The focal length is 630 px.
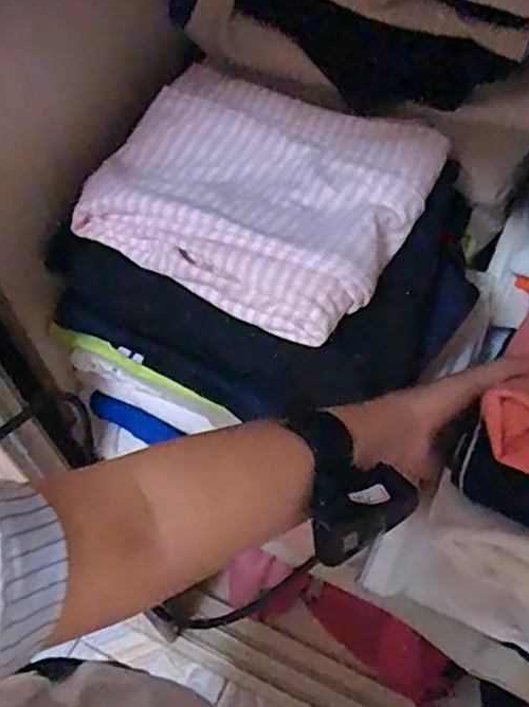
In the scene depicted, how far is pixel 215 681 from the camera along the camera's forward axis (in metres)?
1.247

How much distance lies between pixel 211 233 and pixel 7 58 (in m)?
0.169

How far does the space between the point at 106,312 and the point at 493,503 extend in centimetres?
31.1

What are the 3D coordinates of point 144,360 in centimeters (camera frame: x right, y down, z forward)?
(-9.1, 0.5, 48.8)

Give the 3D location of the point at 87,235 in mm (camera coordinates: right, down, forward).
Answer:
(-125, -84, 453)

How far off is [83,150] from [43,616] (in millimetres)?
409

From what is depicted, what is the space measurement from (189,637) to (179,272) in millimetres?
1000

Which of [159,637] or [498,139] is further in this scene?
[159,637]

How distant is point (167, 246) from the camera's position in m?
0.414

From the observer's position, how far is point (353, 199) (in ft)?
1.426

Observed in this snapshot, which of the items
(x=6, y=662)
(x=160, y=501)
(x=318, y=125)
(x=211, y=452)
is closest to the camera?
(x=6, y=662)

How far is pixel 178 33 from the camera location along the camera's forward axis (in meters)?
0.525

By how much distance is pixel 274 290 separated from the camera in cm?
39.6

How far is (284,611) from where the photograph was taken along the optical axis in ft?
3.737

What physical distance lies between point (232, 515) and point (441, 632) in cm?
30.6

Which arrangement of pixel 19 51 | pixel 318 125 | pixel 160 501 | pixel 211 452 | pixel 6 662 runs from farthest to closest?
1. pixel 318 125
2. pixel 19 51
3. pixel 211 452
4. pixel 160 501
5. pixel 6 662

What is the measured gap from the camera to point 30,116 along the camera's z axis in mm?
482

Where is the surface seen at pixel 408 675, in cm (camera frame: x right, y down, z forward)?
(25.7, 57.2, 112.8)

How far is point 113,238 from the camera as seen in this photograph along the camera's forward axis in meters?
0.438

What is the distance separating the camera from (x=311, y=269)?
396mm

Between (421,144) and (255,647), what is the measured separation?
1.010 meters

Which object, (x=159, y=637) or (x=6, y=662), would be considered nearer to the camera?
(x=6, y=662)

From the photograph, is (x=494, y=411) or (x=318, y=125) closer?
(x=494, y=411)
